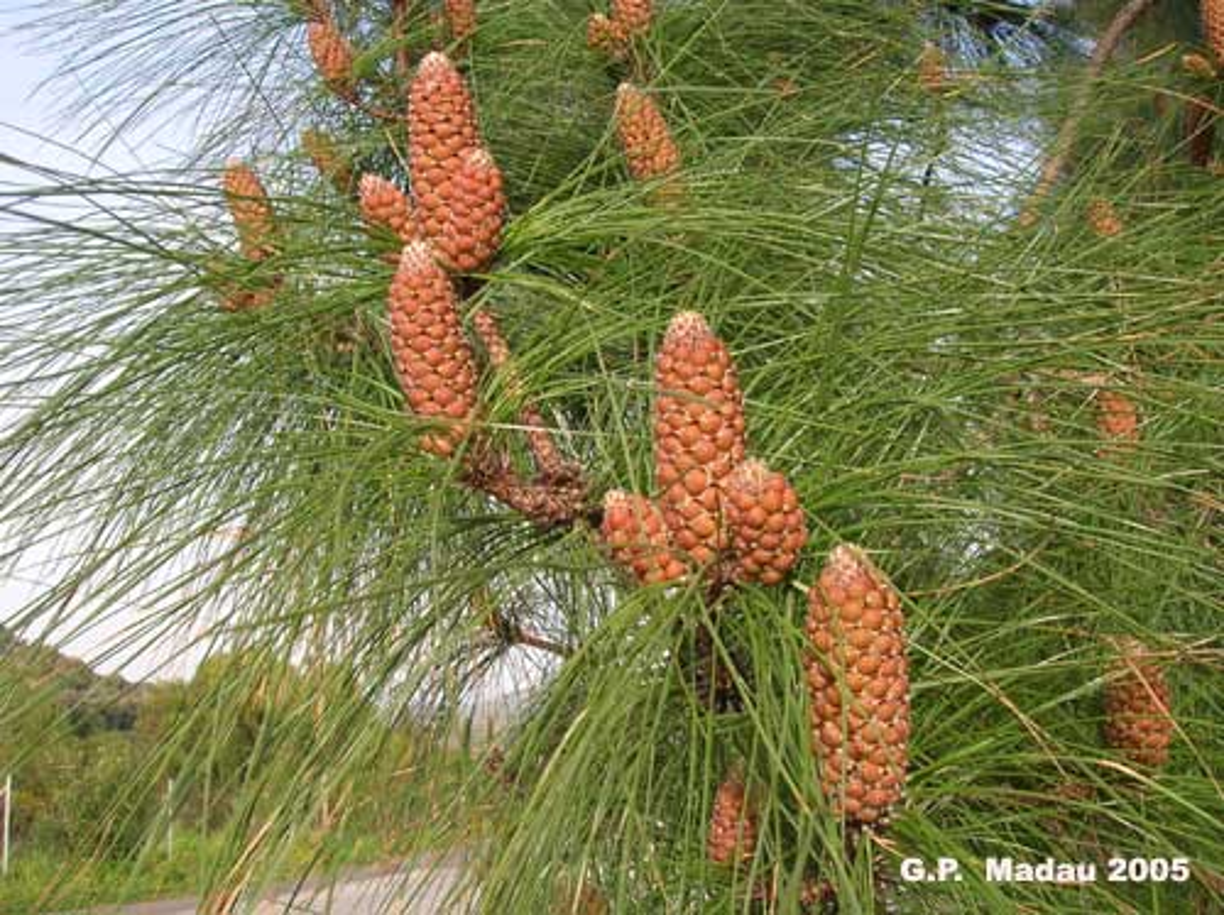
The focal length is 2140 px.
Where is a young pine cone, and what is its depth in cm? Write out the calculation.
Pixel: (858, 686)
Edge pixels: (848, 546), (867, 823)
Size in pixels = sqrt((867 - 848)^2 + (823 - 546)^2) = 278 px
True size ≈ 9.7 cm
Distance = focal length * true size / size in pixels = 2140 * 9.7 / 278 = 74.7 cm
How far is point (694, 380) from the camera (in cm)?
77.8
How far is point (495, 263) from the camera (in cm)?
93.6
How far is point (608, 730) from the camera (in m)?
0.736
